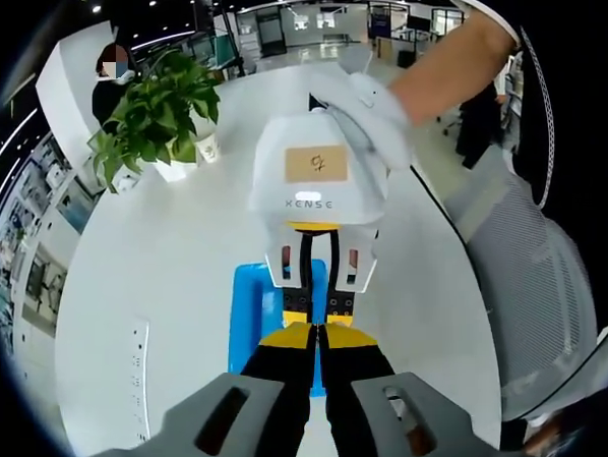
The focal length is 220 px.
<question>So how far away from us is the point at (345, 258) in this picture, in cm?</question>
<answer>15.4 centimetres</answer>
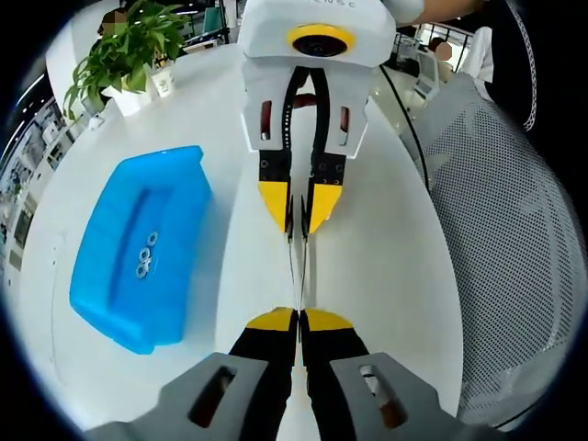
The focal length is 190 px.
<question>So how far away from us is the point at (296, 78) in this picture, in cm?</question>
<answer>9.9 centimetres</answer>
